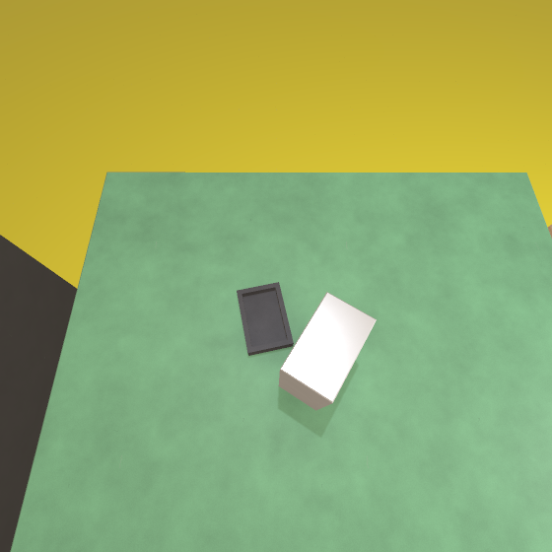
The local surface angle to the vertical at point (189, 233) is 90°.
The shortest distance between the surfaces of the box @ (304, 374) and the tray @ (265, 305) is 0.9 cm.
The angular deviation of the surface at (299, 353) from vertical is 90°.
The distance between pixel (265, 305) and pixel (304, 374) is 14.5 cm.
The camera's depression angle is 66°.
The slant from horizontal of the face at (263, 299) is 0°.
